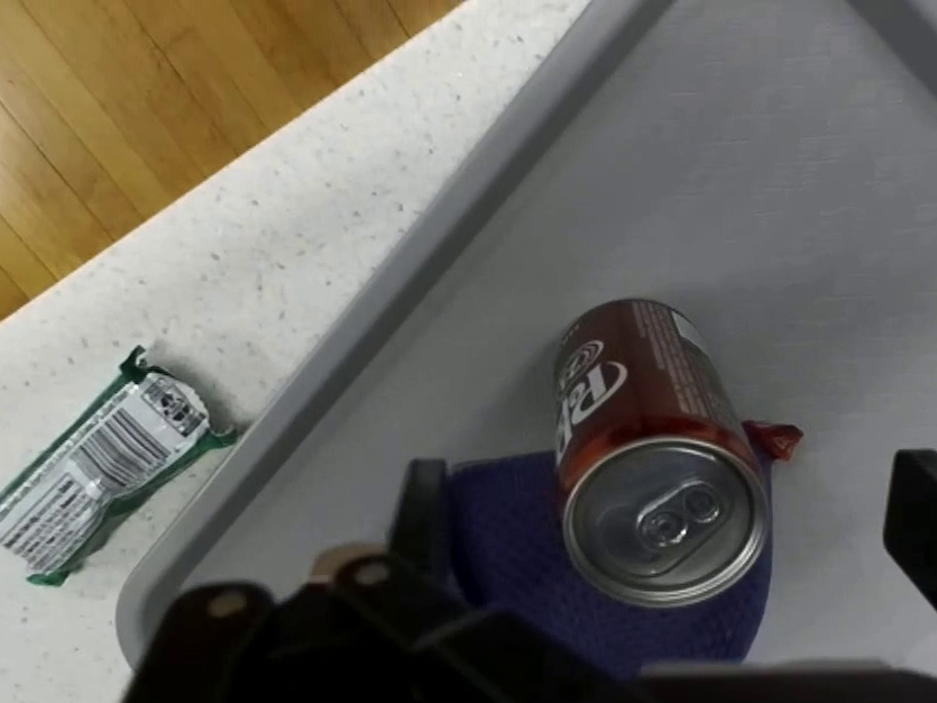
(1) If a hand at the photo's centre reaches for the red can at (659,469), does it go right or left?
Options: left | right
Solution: right
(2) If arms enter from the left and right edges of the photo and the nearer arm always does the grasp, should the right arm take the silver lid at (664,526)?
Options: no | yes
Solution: yes
